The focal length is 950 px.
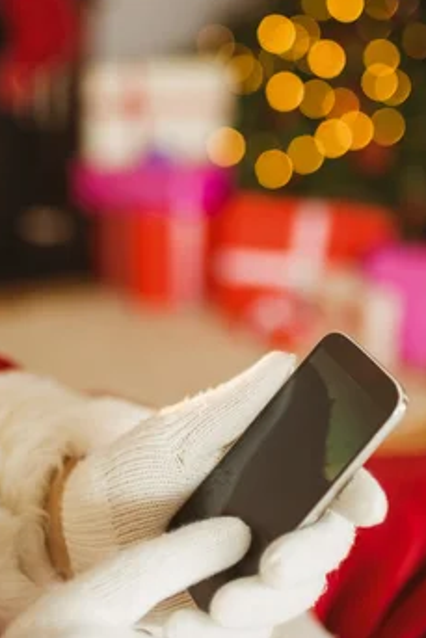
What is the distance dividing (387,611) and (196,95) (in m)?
2.18

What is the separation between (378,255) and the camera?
2.52 meters

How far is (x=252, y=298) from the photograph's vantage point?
2.76 meters

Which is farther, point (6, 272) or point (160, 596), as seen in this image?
point (6, 272)

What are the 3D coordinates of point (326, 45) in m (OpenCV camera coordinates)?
(0.34, -0.81, 2.81)

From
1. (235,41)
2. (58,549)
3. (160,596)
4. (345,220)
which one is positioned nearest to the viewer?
(160,596)

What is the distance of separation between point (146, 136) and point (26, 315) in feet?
2.18

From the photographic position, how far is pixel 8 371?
0.98 m

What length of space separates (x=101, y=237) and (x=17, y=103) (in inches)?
20.2

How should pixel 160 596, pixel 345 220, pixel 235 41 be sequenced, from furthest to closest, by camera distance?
1. pixel 235 41
2. pixel 345 220
3. pixel 160 596

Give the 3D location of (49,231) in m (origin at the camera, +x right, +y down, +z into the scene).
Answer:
(-0.55, -0.29, 3.16)

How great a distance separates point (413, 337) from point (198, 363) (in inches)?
22.5

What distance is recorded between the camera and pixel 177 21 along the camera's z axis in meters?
3.47

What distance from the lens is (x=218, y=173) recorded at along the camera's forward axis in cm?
289

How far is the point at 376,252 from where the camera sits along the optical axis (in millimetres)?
2551

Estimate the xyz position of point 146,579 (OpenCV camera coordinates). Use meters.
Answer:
(-0.05, 0.17, 0.65)

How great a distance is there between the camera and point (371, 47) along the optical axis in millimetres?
2701

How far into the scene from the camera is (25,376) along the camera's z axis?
36.9 inches

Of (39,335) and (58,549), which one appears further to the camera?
(39,335)

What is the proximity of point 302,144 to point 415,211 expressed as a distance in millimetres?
397

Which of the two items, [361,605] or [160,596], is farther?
[361,605]

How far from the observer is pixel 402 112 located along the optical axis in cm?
267

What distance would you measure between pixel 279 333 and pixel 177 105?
0.82 m
